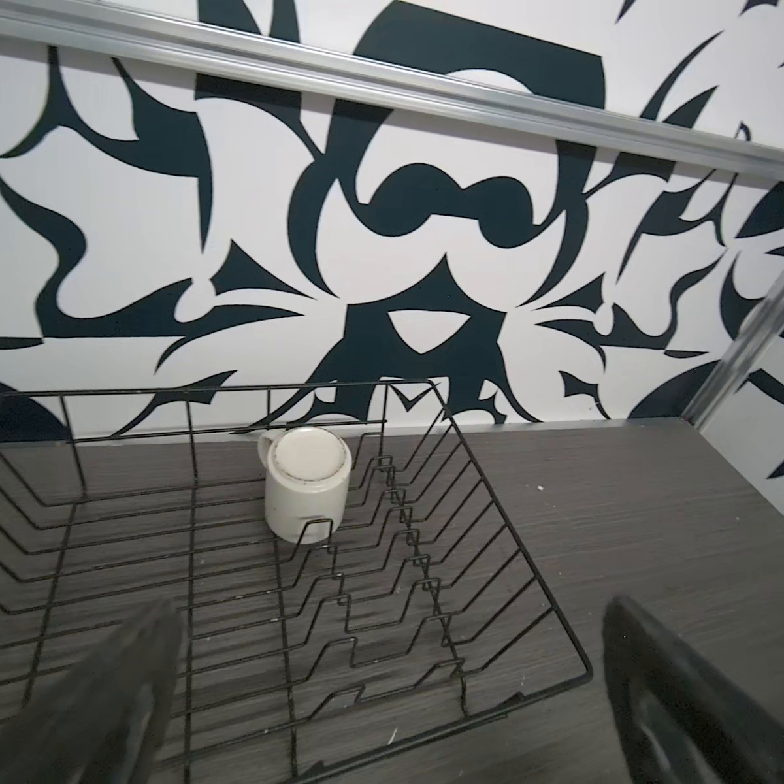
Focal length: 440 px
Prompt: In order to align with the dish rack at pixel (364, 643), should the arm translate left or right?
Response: left

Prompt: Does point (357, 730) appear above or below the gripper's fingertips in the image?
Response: below

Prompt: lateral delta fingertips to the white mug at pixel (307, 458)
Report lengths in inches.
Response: left by 2.9 in

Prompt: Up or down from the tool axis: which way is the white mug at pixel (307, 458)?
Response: down

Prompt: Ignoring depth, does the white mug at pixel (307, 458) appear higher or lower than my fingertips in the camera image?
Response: higher

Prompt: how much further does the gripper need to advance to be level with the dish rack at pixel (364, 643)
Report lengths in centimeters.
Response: 19.9 cm

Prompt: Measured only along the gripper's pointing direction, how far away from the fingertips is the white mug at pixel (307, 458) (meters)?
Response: 0.291 m

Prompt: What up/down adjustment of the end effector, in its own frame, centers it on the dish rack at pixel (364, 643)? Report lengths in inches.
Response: down by 12.1 in

